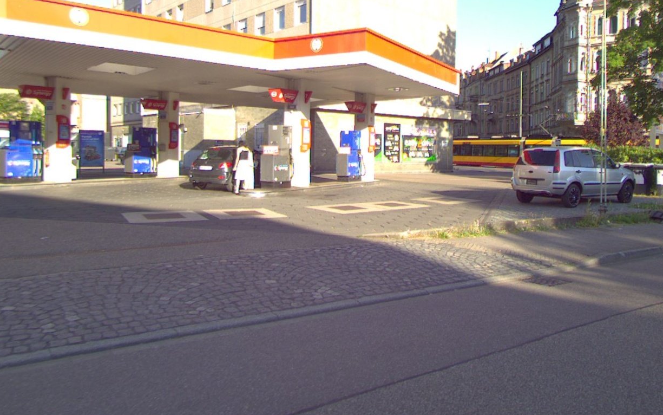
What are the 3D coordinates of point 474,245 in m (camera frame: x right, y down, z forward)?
(2.30, 0.58, 8.71)

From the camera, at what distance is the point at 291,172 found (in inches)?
680

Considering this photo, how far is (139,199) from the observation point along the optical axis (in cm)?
1431

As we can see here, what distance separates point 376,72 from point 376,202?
4.38m

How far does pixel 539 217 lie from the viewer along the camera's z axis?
35.2 ft

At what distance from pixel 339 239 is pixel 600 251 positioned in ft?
13.6

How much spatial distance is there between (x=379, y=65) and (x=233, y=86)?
26.3 ft

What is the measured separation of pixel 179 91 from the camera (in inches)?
899

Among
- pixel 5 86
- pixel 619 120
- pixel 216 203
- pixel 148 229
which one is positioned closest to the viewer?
pixel 148 229

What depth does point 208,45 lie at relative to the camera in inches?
563

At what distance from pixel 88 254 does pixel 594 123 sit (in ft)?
71.0

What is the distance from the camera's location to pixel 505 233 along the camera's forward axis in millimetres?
9711

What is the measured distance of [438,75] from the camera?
18.7 metres

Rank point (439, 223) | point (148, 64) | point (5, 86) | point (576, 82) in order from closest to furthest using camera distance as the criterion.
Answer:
1. point (439, 223)
2. point (148, 64)
3. point (5, 86)
4. point (576, 82)

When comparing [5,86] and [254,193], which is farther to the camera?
[5,86]

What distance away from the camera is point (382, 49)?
48.8 ft

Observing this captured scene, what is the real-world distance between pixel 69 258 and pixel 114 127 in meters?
68.2

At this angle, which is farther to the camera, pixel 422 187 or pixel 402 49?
pixel 422 187

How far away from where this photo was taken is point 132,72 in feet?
56.1

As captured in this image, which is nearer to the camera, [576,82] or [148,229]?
[148,229]

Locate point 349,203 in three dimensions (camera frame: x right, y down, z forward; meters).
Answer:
(0.46, -0.10, 13.96)

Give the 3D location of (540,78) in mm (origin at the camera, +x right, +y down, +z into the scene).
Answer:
(30418, -18110, 76820)

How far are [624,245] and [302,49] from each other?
9.79 meters
